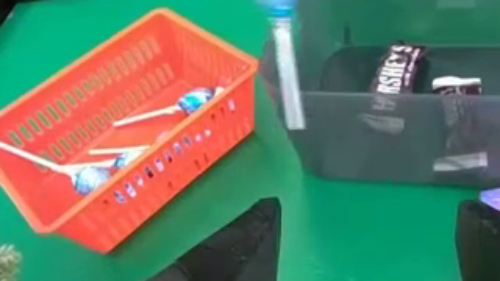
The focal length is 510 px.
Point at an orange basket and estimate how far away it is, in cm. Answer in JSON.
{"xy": [163, 58], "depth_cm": 37.8}
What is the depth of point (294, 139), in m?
0.288
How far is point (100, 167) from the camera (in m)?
0.328
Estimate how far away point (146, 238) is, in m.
0.308
